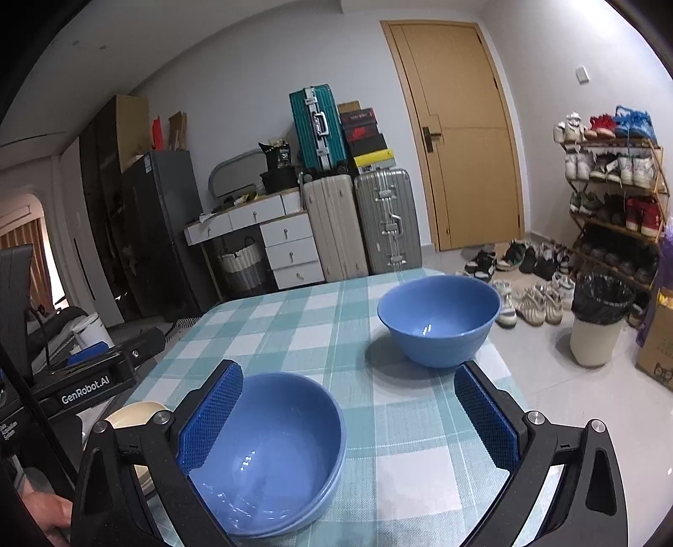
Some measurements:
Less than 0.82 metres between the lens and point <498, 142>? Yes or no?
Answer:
no
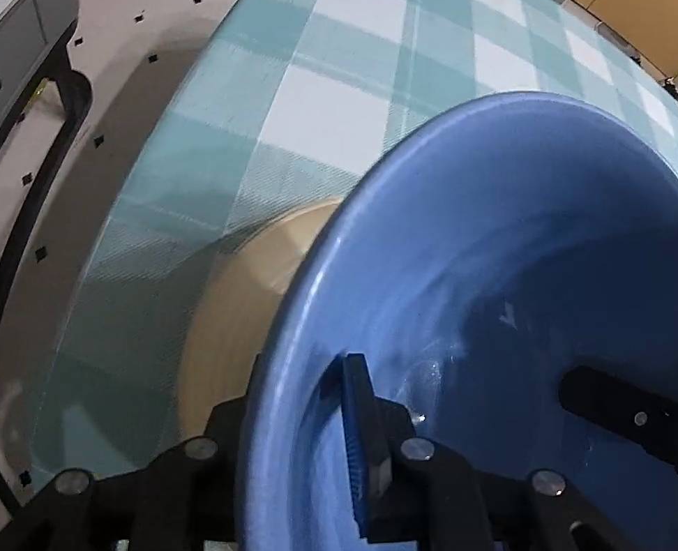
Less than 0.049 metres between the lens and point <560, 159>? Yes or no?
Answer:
no
